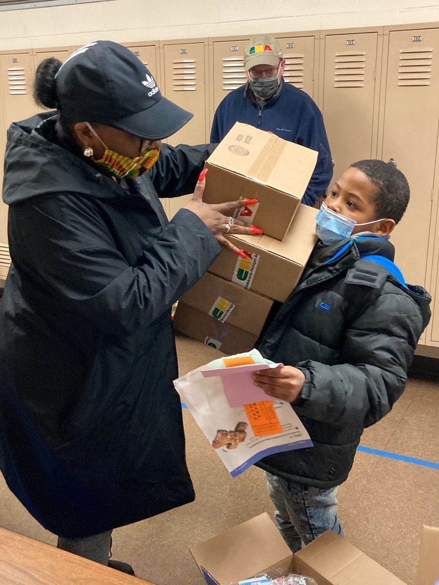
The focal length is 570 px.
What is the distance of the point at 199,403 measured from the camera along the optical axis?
1298 millimetres

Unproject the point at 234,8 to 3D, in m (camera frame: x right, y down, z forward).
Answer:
(0.10, -1.95, 3.97)

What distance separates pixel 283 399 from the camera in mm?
1284

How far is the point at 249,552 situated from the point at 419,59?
2911 mm

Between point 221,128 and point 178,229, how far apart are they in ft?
8.13

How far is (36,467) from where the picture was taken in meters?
1.51

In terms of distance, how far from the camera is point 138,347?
1.40 meters

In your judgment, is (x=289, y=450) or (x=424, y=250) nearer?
(x=289, y=450)

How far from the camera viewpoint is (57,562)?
3.07 ft

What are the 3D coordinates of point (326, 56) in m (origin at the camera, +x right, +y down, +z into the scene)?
(0.65, -1.43, 3.54)

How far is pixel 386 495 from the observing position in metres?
2.53

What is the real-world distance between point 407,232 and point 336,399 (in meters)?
2.54

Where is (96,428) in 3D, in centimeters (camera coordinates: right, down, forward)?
(-31, 35, 142)

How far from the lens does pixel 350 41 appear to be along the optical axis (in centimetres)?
346

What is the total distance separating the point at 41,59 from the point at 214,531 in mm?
3704

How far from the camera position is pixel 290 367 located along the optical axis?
1.24m

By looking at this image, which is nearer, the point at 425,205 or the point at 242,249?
the point at 242,249

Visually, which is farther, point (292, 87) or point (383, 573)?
point (292, 87)

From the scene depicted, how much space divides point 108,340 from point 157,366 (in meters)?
0.18

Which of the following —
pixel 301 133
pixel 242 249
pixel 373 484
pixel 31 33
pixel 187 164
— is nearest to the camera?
pixel 242 249

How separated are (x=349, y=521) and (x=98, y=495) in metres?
1.28

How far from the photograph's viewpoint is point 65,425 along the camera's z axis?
1417mm

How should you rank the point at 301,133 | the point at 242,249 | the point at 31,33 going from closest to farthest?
1. the point at 242,249
2. the point at 301,133
3. the point at 31,33
